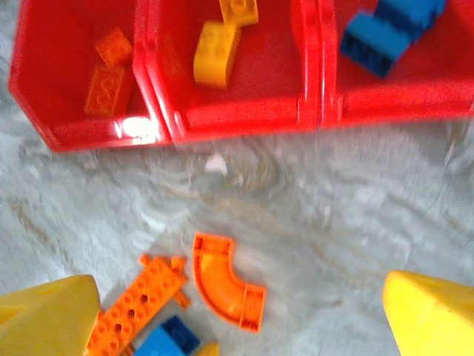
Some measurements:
If the orange brick at column 111, row 83 and the blue brick at column 372, row 42 exchange spots in this image, where does the orange brick at column 111, row 83 sit relative to the blue brick at column 372, row 42, right or left?
Answer: right
Which way could the blue brick at column 372, row 42 slide in the image and risk hitting the orange brick at column 111, row 83, left or right?
Answer: left
